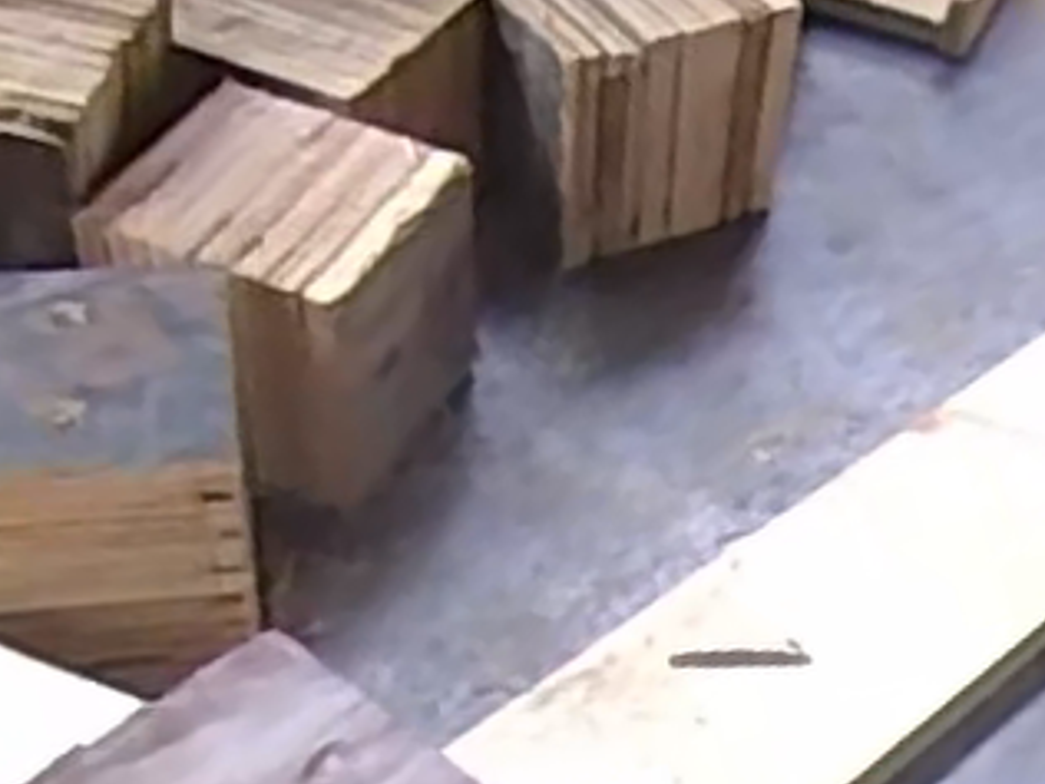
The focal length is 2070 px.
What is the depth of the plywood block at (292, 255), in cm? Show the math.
Edge pixels: (176, 123), (444, 409)
Real span ~ 11.7 cm
Apparent span = sqrt((444 - 176)**2 + (409 - 123)**2) = 392 px
Distance = focal length * real span / apparent span = 2070 * 11.7 / 392 = 61.8 cm
